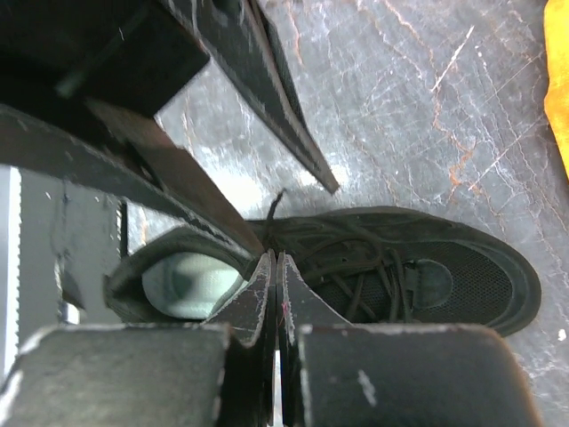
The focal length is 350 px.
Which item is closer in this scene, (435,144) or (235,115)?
(435,144)

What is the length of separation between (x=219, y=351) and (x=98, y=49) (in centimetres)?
11.0

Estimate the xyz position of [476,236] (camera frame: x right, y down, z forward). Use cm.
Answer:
(12.5, 1.4, 22.4)

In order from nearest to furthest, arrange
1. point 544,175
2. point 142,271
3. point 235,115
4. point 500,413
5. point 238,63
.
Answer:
1. point 500,413
2. point 238,63
3. point 142,271
4. point 544,175
5. point 235,115

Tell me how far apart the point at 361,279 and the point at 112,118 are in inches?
5.82

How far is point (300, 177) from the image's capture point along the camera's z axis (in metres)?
0.306

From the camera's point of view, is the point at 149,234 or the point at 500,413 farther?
the point at 149,234

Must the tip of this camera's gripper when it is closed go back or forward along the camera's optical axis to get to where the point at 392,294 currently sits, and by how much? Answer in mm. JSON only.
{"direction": "forward", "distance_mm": 50}

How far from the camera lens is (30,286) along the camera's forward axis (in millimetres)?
342

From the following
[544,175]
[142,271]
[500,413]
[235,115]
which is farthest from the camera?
[235,115]

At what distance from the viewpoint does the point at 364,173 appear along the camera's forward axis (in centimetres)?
29.5

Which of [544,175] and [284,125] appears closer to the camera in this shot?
[284,125]

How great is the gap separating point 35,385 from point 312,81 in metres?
0.320

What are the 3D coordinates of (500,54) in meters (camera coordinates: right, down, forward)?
(0.181, -0.133, 0.286)

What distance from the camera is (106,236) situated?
0.336m

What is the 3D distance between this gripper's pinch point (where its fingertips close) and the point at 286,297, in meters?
0.053

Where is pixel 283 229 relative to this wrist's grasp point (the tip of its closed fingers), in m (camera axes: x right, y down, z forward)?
(0.002, -0.011, 0.079)

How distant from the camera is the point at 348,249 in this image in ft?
0.699

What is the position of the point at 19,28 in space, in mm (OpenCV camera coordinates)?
(-67, -47, 87)

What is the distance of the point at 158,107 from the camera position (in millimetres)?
155

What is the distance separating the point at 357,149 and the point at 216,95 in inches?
5.73

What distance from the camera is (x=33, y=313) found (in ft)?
1.106

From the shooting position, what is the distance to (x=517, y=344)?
0.838 ft

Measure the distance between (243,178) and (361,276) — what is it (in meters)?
0.157

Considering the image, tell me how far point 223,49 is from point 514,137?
0.270 metres

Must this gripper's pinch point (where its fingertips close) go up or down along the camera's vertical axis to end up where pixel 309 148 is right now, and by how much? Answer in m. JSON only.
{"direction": "up", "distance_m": 0.044}

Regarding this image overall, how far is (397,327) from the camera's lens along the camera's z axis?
0.035 metres
